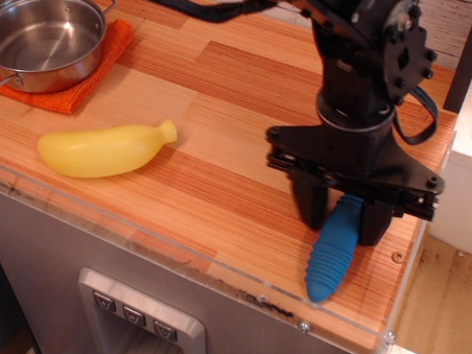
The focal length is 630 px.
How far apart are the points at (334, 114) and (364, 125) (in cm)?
1.7
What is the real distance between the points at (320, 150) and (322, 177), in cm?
2.3
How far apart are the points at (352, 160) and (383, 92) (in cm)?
5.1
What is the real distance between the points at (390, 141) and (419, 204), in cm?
3.9
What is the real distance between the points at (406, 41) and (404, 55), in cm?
2.8
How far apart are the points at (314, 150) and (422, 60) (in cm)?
8.9
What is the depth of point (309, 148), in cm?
37.0
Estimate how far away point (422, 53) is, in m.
0.302
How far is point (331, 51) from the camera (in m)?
0.309
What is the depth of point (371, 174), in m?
0.352
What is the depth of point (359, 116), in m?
0.317
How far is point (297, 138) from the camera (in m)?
0.376
